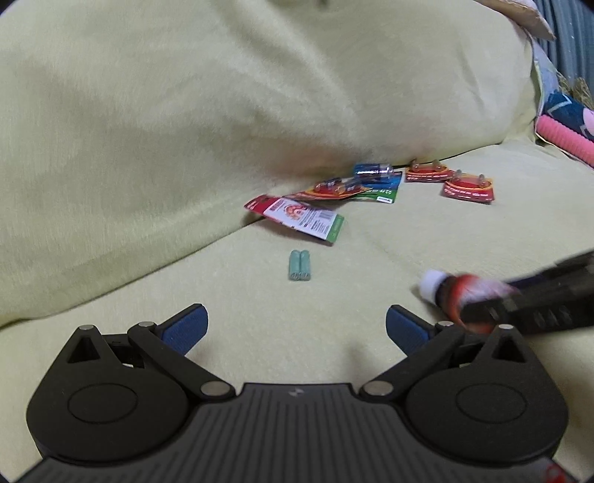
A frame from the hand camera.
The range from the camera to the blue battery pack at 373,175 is 42 centimeters.
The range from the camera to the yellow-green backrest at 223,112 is 29 centimeters.
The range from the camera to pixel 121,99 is 22 centimeters.
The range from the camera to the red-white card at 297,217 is 35 centimeters.
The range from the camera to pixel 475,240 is 28 centimeters.
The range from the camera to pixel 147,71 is 23 centimeters.
